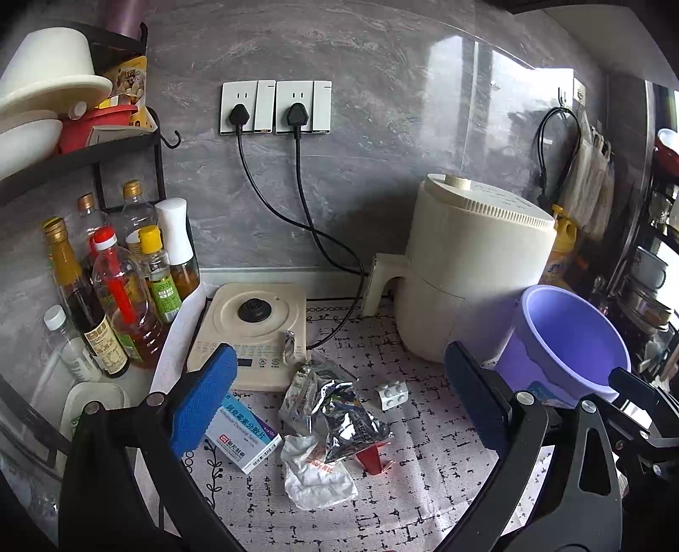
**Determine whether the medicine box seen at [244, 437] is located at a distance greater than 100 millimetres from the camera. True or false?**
True

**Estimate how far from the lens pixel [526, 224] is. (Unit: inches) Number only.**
9.6

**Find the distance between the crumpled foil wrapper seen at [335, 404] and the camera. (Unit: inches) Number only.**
10.3

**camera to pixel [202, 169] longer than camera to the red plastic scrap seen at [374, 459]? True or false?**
True

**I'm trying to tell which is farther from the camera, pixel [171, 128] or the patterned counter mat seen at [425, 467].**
pixel [171, 128]

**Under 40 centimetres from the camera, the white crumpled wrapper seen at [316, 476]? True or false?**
True

